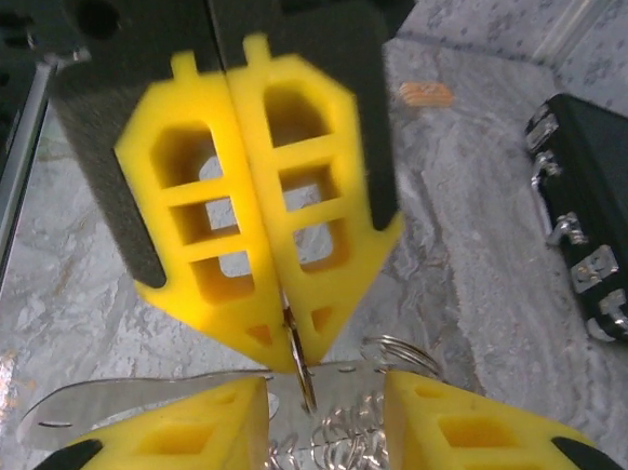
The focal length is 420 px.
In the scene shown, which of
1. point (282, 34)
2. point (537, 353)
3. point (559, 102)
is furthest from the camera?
point (559, 102)

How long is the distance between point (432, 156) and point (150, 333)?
0.332 meters

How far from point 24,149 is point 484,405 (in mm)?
353

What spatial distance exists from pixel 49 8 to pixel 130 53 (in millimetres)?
23

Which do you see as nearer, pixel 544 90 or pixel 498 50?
pixel 544 90

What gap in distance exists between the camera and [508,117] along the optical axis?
0.553 m

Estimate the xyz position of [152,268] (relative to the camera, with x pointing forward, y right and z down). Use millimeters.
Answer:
(75, -28, 6)

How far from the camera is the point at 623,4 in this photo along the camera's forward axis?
2.051 feet

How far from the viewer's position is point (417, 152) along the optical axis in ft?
1.465

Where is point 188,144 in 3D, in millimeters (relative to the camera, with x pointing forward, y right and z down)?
(74, -22, -16)

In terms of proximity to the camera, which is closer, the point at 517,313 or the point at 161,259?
the point at 161,259

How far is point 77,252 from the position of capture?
276 mm

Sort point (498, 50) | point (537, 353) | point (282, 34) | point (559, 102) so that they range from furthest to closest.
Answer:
point (498, 50) → point (559, 102) → point (537, 353) → point (282, 34)

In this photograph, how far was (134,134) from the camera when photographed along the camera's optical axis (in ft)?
0.217

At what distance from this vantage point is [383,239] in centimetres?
8.0

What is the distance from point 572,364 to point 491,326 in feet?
0.235

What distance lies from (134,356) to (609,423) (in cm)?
33.4

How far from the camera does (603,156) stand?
0.409 metres

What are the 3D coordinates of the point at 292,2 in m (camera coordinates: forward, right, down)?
(0.063, -0.003, -0.035)

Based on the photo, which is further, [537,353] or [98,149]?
[537,353]

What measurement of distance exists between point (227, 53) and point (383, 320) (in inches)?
10.49

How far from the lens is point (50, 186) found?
0.301 meters

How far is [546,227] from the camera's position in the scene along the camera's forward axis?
1.379 feet
